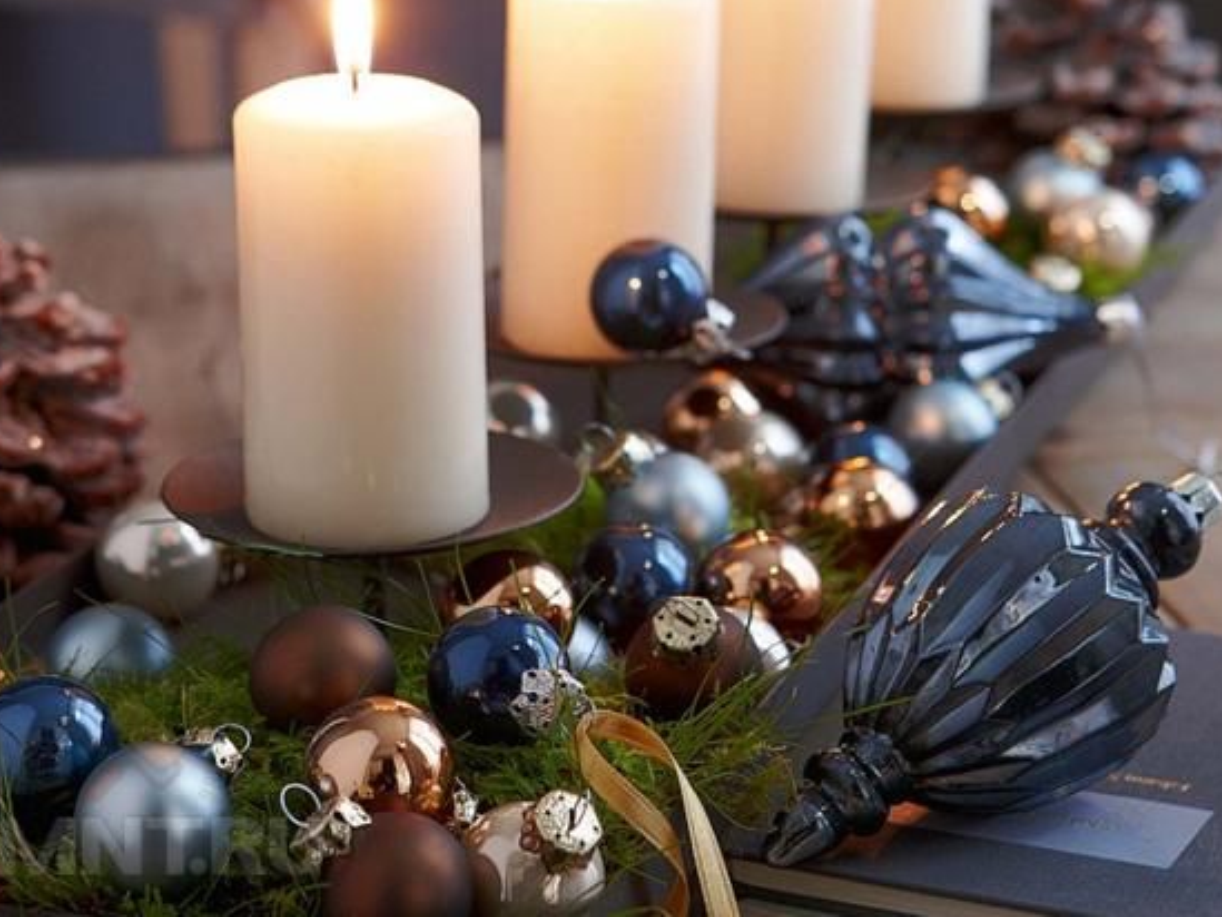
> Does the pinecone seen at column 1118, row 54 appear deeper in the image than the metal candle holder plate seen at column 513, row 501?
[A] Yes [B] No
[A] Yes
> Does point column 838, row 457 appear deeper in the image than the silver ornament ball seen at column 154, row 820?
[A] No [B] Yes
[B] Yes
> Does the white pillar candle seen at column 359, row 301 appear deeper in the image than point column 1076, row 477?
[A] No [B] Yes
[A] No
